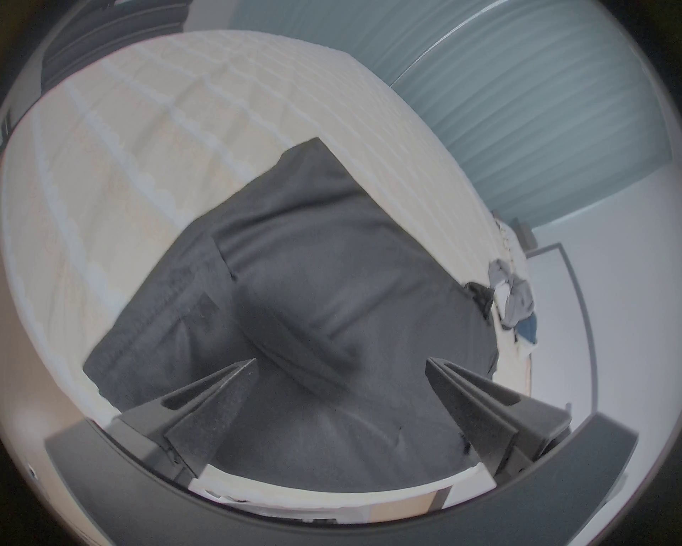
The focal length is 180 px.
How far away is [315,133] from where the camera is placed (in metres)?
0.222

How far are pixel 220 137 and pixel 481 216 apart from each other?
3.394 ft

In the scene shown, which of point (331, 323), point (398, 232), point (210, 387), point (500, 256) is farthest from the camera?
point (500, 256)

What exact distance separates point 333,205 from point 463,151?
5.092ft

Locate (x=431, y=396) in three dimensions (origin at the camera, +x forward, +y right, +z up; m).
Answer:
(0.194, 0.117, -0.159)

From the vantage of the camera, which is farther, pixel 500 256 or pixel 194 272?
pixel 500 256

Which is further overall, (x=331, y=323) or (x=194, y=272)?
(x=331, y=323)

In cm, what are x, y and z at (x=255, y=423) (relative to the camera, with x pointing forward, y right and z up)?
(9.6, -5.7, -10.2)

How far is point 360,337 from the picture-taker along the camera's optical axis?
0.160 meters

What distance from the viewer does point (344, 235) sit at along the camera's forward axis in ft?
0.594

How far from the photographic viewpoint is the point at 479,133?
0.926m

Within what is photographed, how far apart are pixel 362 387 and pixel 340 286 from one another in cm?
9.4

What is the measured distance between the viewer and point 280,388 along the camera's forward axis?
4.42 inches

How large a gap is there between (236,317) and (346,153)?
26.1cm

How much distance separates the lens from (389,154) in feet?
1.085

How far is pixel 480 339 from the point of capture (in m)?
0.321

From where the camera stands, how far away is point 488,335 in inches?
14.21

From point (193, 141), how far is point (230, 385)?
210 mm

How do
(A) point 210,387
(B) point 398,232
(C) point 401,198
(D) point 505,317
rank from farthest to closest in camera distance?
(D) point 505,317 > (C) point 401,198 > (B) point 398,232 > (A) point 210,387

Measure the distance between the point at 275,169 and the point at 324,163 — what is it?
2.16 inches

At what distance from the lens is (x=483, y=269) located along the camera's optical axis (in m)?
0.483

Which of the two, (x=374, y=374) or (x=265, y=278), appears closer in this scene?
(x=265, y=278)

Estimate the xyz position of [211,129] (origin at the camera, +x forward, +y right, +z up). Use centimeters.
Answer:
(13.7, -13.5, 15.1)
